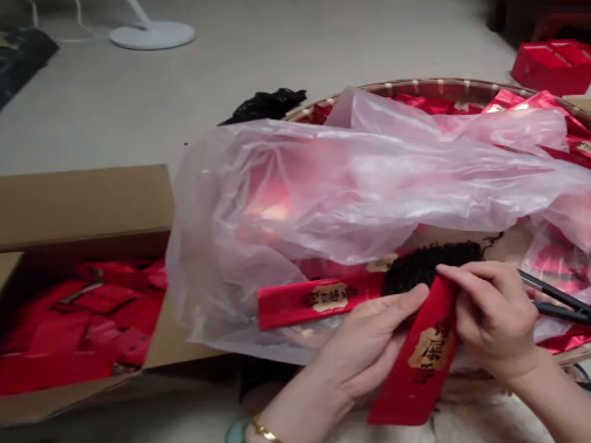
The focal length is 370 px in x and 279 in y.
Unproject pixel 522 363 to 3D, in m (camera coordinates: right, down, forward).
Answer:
(0.170, 0.153, 0.259)

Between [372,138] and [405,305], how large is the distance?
191 millimetres

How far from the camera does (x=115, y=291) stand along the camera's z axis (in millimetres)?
830

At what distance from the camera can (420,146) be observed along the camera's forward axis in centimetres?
34.1

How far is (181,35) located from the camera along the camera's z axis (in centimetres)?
195.7

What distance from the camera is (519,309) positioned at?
245mm

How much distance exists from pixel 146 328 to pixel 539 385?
2.144 ft

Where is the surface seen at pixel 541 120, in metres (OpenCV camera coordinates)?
(0.346, -0.199, 0.448)

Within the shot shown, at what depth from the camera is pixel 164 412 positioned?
33.11 inches

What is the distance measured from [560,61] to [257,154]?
158.5 cm

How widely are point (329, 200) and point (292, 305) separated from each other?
6.20 inches

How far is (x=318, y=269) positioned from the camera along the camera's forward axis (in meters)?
0.507

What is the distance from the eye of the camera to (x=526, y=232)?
1.487 ft

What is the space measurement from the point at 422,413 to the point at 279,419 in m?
0.105

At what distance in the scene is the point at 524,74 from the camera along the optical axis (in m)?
1.308

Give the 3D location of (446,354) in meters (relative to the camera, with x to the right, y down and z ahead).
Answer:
(0.117, 0.146, 0.290)

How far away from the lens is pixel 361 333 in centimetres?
29.6
